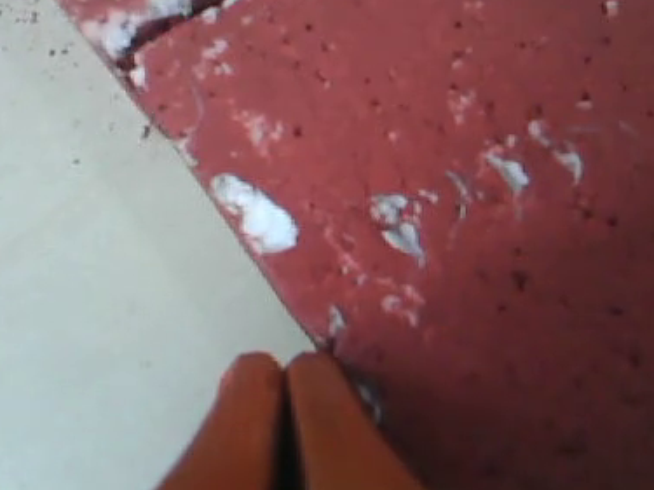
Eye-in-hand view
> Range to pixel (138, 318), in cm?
Looks like 17.1 cm.
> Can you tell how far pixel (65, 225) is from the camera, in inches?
I'd estimate 6.9 in.
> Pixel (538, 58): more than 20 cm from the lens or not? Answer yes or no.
No
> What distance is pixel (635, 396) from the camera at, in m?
Depth: 0.115 m.
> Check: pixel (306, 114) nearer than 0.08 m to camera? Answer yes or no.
No
